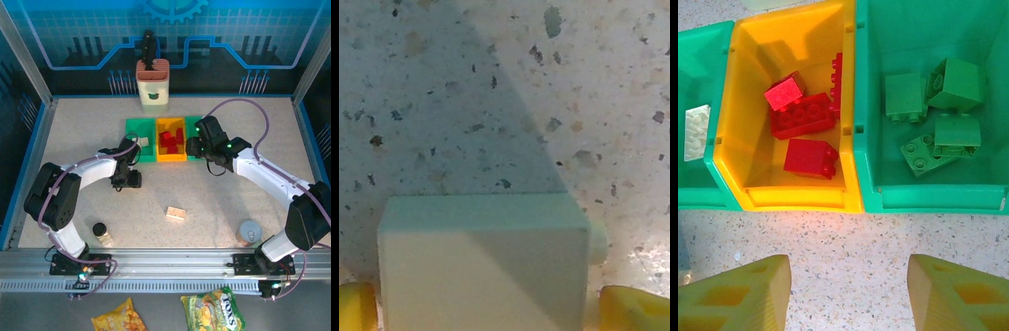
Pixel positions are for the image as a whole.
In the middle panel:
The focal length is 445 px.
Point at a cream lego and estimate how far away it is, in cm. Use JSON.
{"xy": [480, 260], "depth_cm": 7.9}
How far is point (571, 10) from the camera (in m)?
0.083
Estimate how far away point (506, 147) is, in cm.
9.0
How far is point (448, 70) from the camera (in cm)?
8.5
